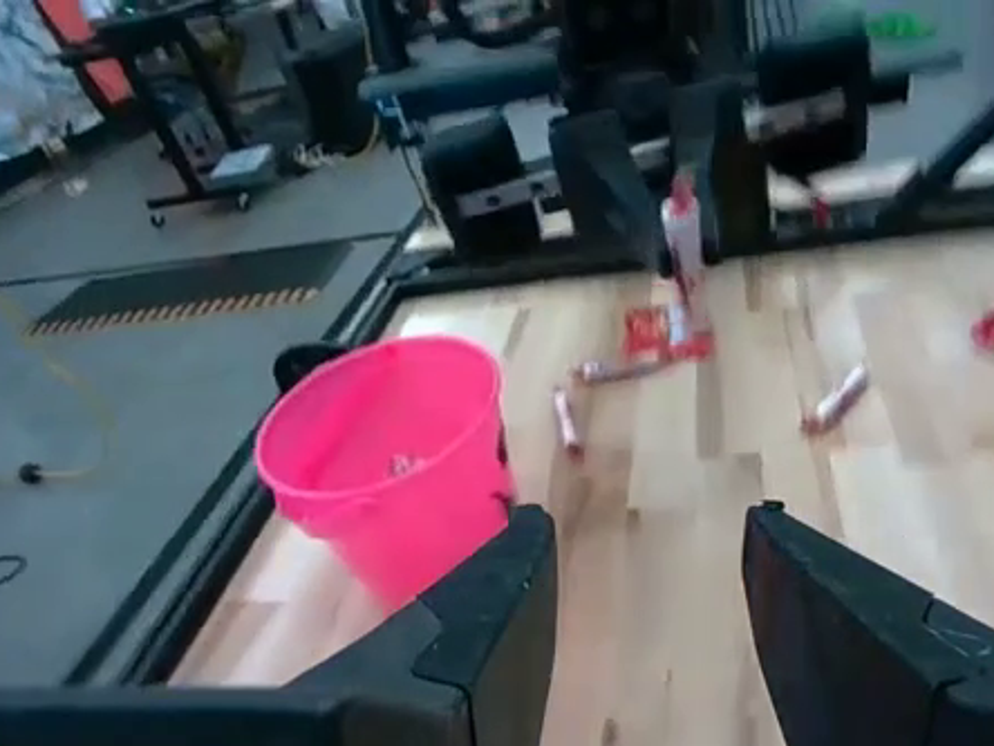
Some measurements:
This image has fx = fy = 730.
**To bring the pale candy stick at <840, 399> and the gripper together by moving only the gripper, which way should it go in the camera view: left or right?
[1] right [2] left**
[1] right

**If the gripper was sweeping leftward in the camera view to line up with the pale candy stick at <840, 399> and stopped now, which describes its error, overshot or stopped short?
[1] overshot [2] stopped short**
[1] overshot

